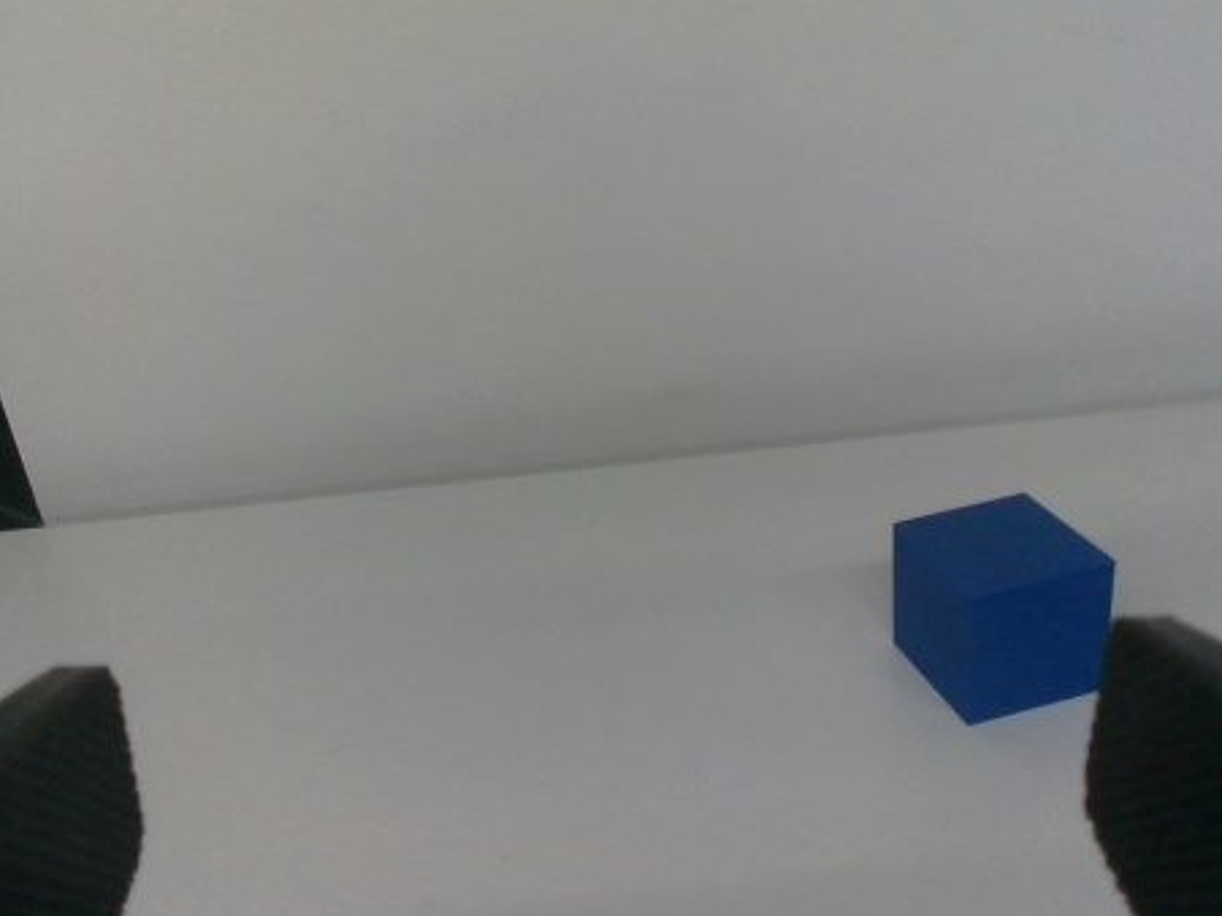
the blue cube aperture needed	7.6 cm
